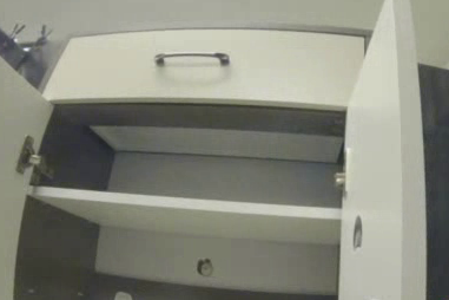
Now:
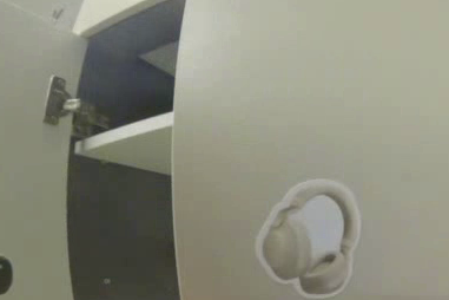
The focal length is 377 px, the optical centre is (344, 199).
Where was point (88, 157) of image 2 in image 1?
[37, 199]
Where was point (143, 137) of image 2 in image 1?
[82, 200]
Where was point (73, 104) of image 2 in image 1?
[36, 159]
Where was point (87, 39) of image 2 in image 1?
[54, 106]
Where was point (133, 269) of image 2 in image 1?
[48, 286]
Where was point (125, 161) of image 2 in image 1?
[63, 207]
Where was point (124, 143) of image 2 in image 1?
[66, 199]
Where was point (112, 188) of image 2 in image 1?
[46, 224]
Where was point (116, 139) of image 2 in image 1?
[62, 196]
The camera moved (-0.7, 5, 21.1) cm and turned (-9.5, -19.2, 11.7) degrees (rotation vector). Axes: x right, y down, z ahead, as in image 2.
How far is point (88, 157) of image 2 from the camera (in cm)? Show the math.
In image 1: (37, 199)
Lens distortion: too large to triangulate
Depth ≈ 35.6 cm
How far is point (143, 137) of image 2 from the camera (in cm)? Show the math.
In image 1: (82, 200)
Lens distortion: too large to triangulate
Depth ≈ 33.8 cm
